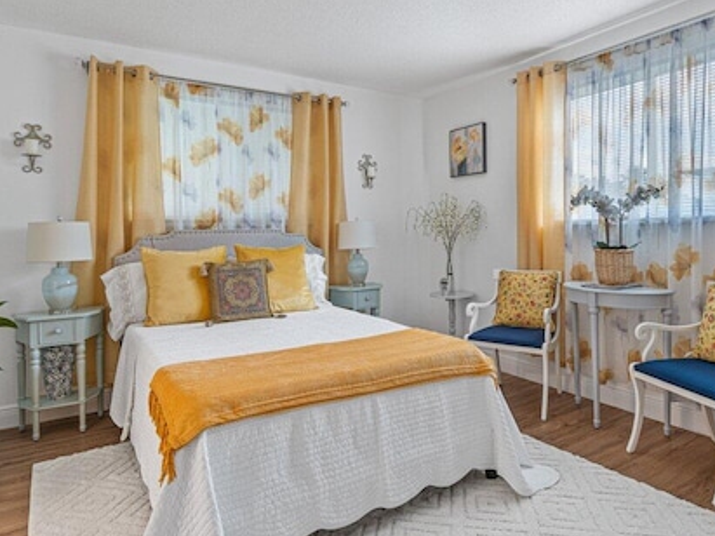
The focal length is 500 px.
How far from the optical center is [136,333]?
10.3 ft

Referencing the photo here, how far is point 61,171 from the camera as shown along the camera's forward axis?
3700 mm

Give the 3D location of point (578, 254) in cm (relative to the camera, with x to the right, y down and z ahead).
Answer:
(168, -10, 363)

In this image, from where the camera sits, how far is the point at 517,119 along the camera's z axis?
157 inches

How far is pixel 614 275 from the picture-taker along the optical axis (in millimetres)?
3132

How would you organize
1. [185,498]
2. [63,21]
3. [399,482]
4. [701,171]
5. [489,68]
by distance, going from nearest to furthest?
[185,498] < [399,482] < [701,171] < [63,21] < [489,68]

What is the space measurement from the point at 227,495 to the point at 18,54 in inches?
132

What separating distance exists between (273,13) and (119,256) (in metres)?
1.99

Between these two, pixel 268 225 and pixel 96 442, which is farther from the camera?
pixel 268 225

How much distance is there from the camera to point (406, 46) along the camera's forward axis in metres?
3.71

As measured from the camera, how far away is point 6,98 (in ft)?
11.6

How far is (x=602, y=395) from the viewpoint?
3.54 metres

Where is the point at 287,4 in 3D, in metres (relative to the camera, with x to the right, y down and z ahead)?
(-0.42, -1.62, 3.03)

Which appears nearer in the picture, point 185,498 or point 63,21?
point 185,498

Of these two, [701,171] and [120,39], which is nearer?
[701,171]

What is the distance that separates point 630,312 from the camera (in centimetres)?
335

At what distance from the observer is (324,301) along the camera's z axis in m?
4.05

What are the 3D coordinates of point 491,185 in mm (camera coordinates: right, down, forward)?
(1230, -758, 4408)

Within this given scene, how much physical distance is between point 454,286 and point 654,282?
1.98m

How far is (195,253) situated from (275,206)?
1.03 metres

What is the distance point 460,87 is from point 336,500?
3908 millimetres

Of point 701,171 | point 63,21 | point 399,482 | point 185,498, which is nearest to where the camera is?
point 185,498

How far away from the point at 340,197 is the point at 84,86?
83.4 inches
